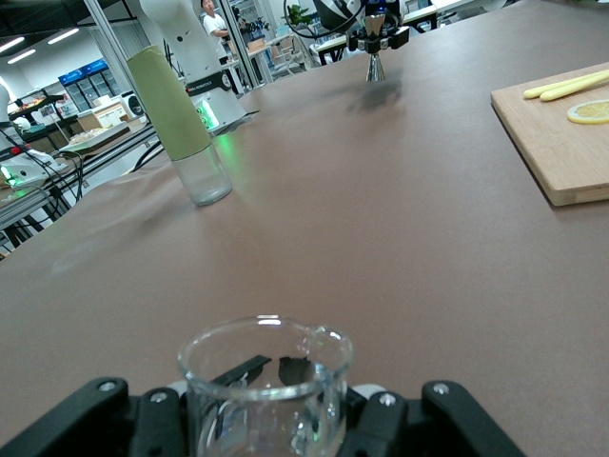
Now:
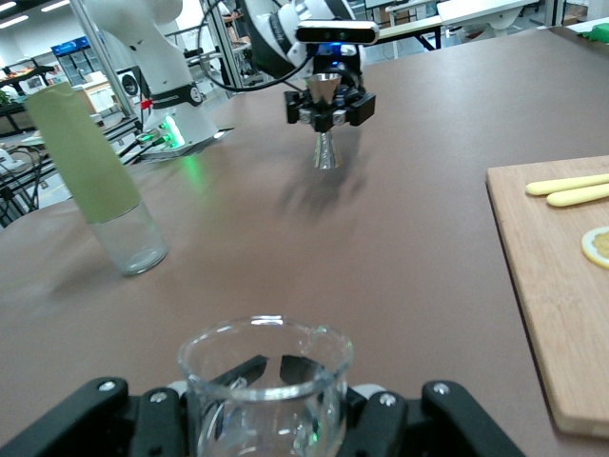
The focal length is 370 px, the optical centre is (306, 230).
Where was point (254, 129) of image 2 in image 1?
[279, 108]
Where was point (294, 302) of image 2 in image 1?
[349, 191]
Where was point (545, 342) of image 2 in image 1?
[542, 164]
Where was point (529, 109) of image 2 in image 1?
[523, 54]
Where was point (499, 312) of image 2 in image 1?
[508, 166]
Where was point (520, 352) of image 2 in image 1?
[525, 181]
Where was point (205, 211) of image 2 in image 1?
[254, 161]
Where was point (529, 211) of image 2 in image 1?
[527, 107]
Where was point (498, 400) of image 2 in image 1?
[512, 204]
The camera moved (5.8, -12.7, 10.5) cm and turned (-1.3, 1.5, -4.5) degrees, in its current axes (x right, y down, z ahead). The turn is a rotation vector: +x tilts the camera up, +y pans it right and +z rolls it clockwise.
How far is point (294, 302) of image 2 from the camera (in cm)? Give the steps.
Same point in image 1: (349, 191)
Lens distortion: small
Corrected for the turn = (349, 191) rotated by (1.3, -1.5, 4.5) degrees = (343, 186)
Disparity in y = 186 - 302 = -116 px
Pixels from centre = 186 - 230 = -44 px
Depth = (focal length * move down - pixels from centre * move ahead) / disparity = (370 * (-12.7) - (-44) * 10.5) / (-116) = (-4699 - (-462)) / (-116) = -4237 / (-116) = 36.5 cm
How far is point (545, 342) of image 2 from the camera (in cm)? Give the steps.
Same point in image 1: (542, 164)
Lens distortion: small
Corrected for the turn = (542, 164) rotated by (1.3, -1.5, 4.5) degrees = (534, 175)
Disparity in y = 175 - 342 = -167 px
Pixels from centre = 175 - 230 = -55 px
Depth = (focal length * move down - pixels from centre * move ahead) / disparity = (370 * (-12.7) - (-55) * 10.5) / (-167) = (-4699 - (-577.5)) / (-167) = -4121.5 / (-167) = 24.7 cm
